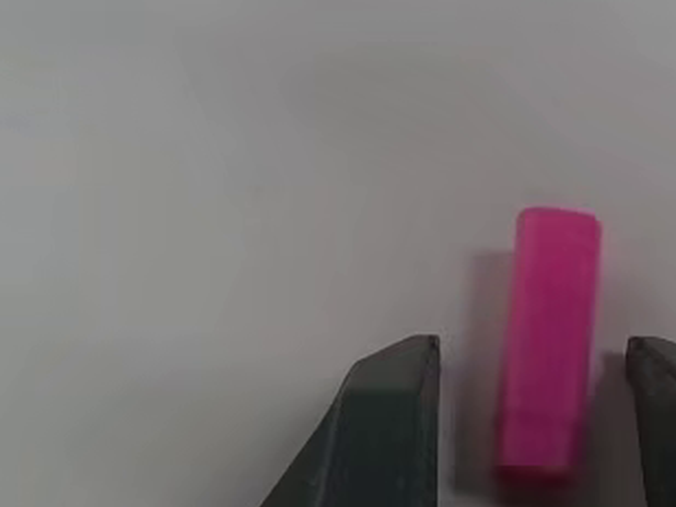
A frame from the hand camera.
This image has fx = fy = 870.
### Between point (379, 398) and point (412, 333), which is further from where the shot was taken?
Point (412, 333).

### How far would I have to move to get from point (412, 333) to the cap at (543, 339) in a straight line?
Around 1.9 centimeters.

### Tell me how far into the scene point (386, 477) sits, measured from the camera.
Around 6.8 centimeters.

